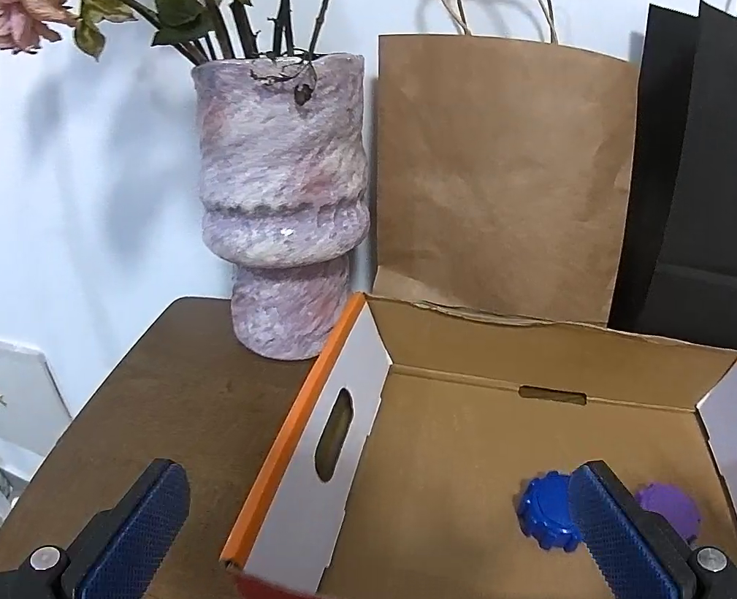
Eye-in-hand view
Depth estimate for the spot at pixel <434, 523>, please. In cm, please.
Along the camera's viewing axis, the spot at pixel <434, 523> is 23.5 cm out.
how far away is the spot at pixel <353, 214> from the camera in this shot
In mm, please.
In this image, the depth of the spot at pixel <353, 214> is roughly 322 mm.
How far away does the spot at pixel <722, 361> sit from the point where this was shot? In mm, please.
In this image, the depth of the spot at pixel <722, 361> is roughly 278 mm.
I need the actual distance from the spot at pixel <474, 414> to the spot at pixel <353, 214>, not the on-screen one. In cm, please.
The distance from the spot at pixel <474, 414> to the spot at pixel <353, 214> is 17.0 cm.
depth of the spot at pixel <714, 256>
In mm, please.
The spot at pixel <714, 256> has a depth from the camera of 260 mm.
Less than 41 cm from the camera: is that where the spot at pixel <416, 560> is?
Yes
